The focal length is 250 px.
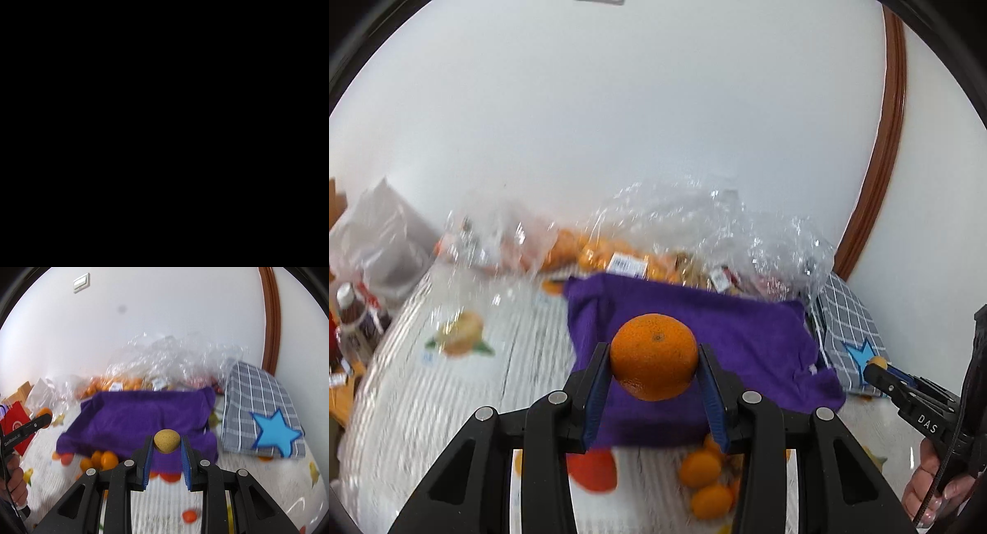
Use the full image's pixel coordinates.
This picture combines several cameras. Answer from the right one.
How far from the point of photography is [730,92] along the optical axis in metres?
0.363

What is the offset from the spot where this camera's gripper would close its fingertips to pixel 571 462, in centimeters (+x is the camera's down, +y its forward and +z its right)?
(10.8, 2.7, -6.5)

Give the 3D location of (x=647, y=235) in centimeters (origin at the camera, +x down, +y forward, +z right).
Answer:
(-8.1, 42.3, -1.2)

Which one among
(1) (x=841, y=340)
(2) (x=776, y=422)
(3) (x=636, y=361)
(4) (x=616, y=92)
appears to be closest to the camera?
(2) (x=776, y=422)

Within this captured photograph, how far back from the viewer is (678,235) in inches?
17.34

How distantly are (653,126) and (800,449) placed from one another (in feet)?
1.534

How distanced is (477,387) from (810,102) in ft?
2.495

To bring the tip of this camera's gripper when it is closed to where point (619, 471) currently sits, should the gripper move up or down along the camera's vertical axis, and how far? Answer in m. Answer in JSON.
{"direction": "down", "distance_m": 0.118}

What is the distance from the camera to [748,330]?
14.47 inches

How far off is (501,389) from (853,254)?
86.4 centimetres

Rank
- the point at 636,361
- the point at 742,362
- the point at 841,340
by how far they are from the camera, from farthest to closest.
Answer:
the point at 841,340 > the point at 742,362 > the point at 636,361

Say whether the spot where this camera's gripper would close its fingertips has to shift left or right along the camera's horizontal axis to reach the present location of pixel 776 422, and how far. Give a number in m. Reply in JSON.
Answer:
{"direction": "right", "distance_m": 0.038}

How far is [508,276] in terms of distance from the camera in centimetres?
28.6

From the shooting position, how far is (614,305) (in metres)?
0.326

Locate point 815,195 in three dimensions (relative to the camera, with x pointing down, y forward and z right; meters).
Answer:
(-0.224, 0.519, 0.407)

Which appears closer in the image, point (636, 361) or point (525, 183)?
point (636, 361)

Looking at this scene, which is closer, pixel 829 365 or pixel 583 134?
pixel 829 365

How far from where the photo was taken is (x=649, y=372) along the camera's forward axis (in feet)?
0.333

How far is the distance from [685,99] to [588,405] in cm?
47.8

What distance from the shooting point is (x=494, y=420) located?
0.062 metres

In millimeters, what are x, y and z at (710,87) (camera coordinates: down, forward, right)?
(-364, 355, 104)

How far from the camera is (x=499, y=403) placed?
0.582ft

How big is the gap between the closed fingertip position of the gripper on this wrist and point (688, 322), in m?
0.226

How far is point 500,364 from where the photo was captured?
8.37 inches

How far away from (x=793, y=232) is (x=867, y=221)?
448 millimetres

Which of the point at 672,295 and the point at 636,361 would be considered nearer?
the point at 636,361

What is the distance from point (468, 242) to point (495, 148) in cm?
21.3
